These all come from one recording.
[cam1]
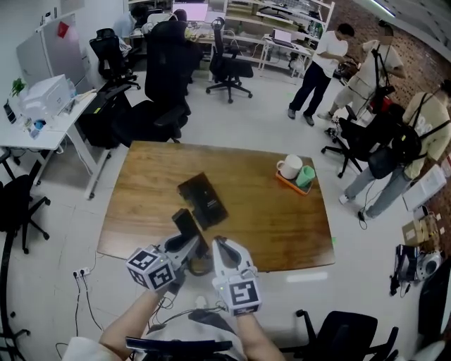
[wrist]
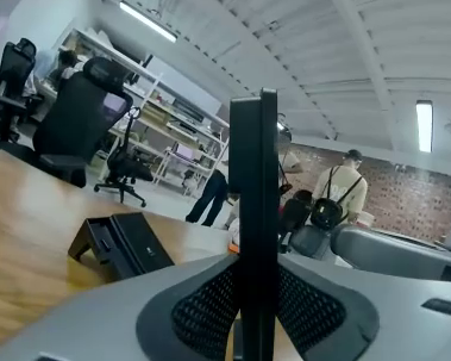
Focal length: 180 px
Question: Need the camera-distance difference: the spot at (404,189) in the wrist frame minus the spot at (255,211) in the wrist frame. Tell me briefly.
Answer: About 2.02 m further away.

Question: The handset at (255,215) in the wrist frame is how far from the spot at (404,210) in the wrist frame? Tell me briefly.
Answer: roughly 3.44 m

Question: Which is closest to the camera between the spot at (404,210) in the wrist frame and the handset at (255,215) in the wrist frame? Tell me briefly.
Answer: The closer one is the handset at (255,215) in the wrist frame.

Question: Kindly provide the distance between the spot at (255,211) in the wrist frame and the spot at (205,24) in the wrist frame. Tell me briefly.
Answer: I'd say 3.42 m.

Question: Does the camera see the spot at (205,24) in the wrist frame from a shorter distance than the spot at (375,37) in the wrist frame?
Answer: no

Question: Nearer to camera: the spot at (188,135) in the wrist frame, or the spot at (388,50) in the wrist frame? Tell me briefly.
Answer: The spot at (388,50) in the wrist frame is nearer the lens.

